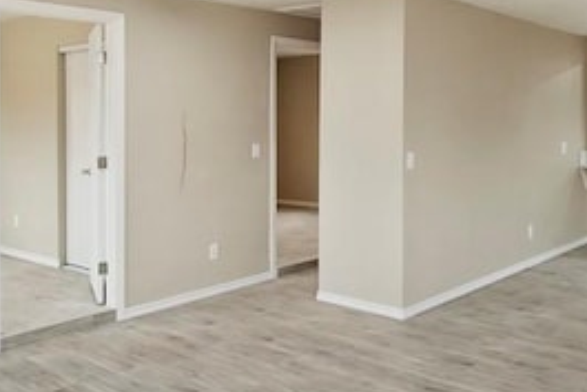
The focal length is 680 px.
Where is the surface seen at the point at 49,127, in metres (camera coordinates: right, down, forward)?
(-2.20, -0.67, 6.64)

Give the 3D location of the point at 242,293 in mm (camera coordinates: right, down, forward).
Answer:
(-377, 757, 5805)

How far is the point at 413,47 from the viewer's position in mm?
4767

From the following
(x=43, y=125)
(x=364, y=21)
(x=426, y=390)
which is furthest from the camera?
(x=43, y=125)

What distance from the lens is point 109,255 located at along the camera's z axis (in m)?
5.20

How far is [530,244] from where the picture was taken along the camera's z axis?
6.39m

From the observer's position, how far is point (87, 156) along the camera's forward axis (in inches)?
247

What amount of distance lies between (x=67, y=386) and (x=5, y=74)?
13.4 ft

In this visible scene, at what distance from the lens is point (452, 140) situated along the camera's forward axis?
5.27 m

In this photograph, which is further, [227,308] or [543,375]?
[227,308]

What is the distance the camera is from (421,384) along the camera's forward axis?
3793 millimetres

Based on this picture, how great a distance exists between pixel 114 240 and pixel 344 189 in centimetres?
168

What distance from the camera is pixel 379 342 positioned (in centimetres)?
449

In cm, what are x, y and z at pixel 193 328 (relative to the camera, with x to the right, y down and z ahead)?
(-64, 87, 494)

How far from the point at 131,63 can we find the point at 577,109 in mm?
4801

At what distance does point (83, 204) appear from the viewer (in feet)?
21.1

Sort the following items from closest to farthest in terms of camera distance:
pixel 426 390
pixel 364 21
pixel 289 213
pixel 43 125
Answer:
pixel 426 390 → pixel 364 21 → pixel 43 125 → pixel 289 213

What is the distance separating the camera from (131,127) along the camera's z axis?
5.11 meters

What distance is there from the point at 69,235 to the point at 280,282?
200 cm

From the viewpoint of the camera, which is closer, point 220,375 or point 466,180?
point 220,375

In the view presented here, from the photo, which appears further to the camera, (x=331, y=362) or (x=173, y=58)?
(x=173, y=58)

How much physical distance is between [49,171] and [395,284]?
11.6 ft

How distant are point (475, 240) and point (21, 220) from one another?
14.3 feet
